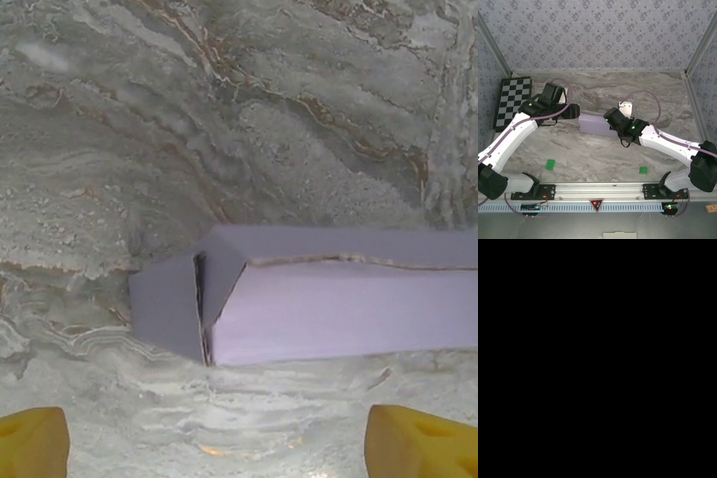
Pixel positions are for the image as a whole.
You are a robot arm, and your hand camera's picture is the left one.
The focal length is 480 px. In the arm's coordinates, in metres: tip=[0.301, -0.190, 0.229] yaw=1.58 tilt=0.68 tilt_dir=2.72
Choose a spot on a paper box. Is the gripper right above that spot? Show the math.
Paper box: pixel (385, 308)
Going straight down, the gripper lands at: (104, 366)
Gap right in the picture ≈ 0.089 m
Gap up in the picture ≈ 0.028 m
Picture right, in the arm's axes = (cos(yaw), sin(yaw)) = (cos(1.58), sin(1.58)) = (-0.009, 1.000)
Picture up, in the arm's axes = (-sin(yaw), cos(yaw)) = (-1.000, -0.009)
Move = gap right × picture right + gap up × picture up = 0.089 × (-0.009, 1.000) + 0.028 × (-1.000, -0.009) = (-0.029, 0.089) m
Target = tip + move = (0.301, -0.190) + (-0.029, 0.089) = (0.272, -0.101) m
Distance to move = √((-0.029)² + 0.089²) = 0.094 m
Lined up (within 0.02 m)? 0.094 ≥ 0.02, so no
